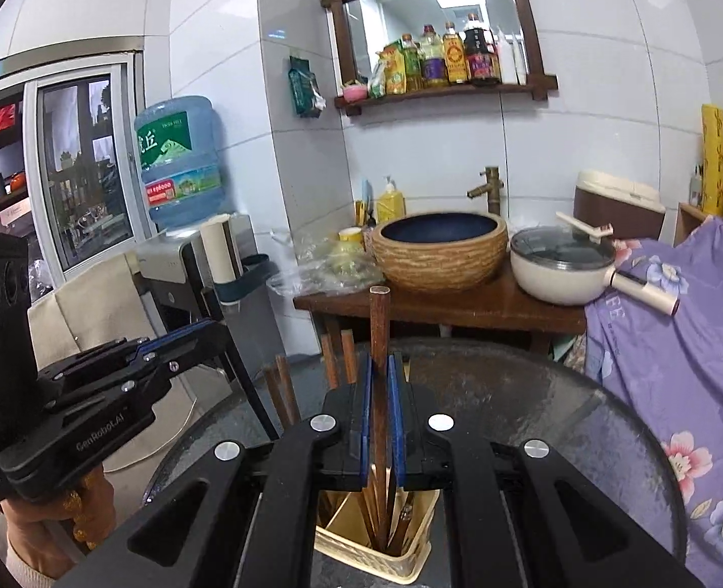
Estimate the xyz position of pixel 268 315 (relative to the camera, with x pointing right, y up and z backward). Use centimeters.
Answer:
(-33.0, -7.6, -107.3)

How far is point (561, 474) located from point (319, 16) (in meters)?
1.371

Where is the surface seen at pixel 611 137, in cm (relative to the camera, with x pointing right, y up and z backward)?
(81.8, 50.8, -67.8)

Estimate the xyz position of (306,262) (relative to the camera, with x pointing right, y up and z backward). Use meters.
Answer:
(-0.166, 0.092, -0.922)

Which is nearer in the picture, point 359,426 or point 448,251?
point 359,426

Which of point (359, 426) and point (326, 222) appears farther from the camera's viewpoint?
point (326, 222)

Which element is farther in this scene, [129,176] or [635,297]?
[129,176]

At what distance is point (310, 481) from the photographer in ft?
0.208

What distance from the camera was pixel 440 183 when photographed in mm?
1033

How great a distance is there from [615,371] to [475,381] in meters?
0.361

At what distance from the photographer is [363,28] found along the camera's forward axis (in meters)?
0.854

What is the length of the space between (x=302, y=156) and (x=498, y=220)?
2.066 feet

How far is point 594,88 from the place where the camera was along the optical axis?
62.6cm

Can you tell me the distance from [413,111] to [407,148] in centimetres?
14.2

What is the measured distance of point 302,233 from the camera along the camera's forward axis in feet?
3.100

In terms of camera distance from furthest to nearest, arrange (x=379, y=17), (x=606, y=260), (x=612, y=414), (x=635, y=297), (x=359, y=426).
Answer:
(x=379, y=17) > (x=606, y=260) > (x=635, y=297) > (x=612, y=414) > (x=359, y=426)

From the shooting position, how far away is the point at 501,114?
2.703 ft

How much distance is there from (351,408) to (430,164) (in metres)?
1.076

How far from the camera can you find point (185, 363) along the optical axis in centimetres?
13.5

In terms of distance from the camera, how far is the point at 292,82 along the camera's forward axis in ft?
2.526

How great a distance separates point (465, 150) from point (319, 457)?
107.9 cm

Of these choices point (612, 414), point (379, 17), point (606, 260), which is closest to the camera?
point (612, 414)

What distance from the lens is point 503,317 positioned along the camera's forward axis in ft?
2.151
